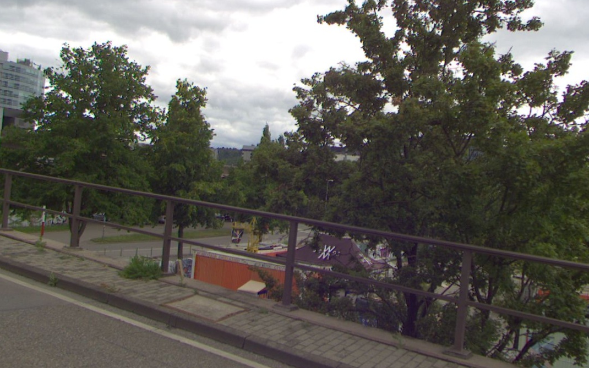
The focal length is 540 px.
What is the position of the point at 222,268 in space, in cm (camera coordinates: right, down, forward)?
(-323, 366, 2450)

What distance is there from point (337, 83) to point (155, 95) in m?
27.5

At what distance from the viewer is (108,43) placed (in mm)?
32043

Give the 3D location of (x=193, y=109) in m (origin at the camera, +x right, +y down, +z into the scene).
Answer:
(-7.07, -5.00, 38.63)

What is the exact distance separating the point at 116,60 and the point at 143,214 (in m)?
8.64

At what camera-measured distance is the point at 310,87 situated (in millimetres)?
9462

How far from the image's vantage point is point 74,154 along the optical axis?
2797cm

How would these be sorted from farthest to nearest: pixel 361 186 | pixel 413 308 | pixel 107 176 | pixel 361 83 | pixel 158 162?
1. pixel 158 162
2. pixel 107 176
3. pixel 413 308
4. pixel 361 83
5. pixel 361 186

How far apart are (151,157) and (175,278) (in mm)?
11725

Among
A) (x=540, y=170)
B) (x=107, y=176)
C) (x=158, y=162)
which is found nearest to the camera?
(x=540, y=170)

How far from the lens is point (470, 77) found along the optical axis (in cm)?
589

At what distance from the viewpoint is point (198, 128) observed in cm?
3720

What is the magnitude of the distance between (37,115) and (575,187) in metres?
32.1

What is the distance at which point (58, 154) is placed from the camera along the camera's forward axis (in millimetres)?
29587

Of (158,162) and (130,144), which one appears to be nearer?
(130,144)

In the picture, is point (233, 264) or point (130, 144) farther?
point (130, 144)

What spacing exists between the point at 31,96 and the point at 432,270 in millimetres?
32047

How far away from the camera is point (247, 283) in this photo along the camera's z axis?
2356 cm

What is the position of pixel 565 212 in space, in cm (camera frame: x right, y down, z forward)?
(331, 33, 650)

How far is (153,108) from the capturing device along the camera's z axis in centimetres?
3489

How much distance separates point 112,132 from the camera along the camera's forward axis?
2891 centimetres

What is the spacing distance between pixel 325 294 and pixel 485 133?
500 cm
